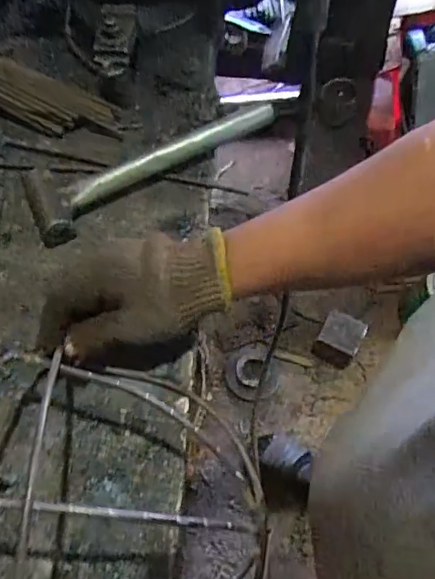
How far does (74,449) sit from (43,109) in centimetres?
34.6

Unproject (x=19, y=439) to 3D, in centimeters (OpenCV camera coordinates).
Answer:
(-15.2, 11.5, 38.9)

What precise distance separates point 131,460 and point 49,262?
7.79 inches

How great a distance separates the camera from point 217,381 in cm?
129.1

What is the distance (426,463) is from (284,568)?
102.5 cm

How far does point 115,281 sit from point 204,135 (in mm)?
205

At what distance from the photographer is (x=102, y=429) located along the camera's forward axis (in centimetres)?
38.9

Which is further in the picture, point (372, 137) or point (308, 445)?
point (372, 137)

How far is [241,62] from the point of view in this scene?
130.7cm

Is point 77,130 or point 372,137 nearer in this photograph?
point 77,130

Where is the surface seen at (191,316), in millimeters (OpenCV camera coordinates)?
(-19, 20, 381)

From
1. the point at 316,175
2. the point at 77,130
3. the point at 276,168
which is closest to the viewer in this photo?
the point at 77,130

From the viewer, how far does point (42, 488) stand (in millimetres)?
372

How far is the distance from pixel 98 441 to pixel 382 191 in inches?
10.68

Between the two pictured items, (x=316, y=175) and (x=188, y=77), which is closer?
(x=188, y=77)

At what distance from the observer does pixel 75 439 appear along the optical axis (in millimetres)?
387

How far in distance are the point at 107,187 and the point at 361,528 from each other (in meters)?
0.347

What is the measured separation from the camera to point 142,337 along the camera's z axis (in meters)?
0.378

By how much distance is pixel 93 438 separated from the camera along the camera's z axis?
0.386 meters

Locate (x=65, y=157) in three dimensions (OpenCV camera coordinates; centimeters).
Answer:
(-15.3, -13.2, 52.2)

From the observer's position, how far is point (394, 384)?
314mm

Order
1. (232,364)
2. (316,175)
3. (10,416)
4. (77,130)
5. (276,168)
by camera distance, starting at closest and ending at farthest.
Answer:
(10,416), (77,130), (232,364), (316,175), (276,168)

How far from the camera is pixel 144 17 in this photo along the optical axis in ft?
1.723
